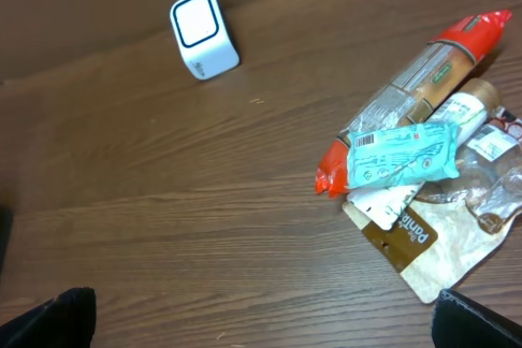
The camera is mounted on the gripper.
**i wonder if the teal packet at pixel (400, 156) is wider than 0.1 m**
no

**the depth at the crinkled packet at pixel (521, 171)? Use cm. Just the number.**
36.9

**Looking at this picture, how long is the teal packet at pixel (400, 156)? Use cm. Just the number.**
11.7

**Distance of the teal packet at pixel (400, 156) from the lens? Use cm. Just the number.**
39.8

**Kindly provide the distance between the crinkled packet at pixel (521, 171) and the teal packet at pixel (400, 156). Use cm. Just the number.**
12.4

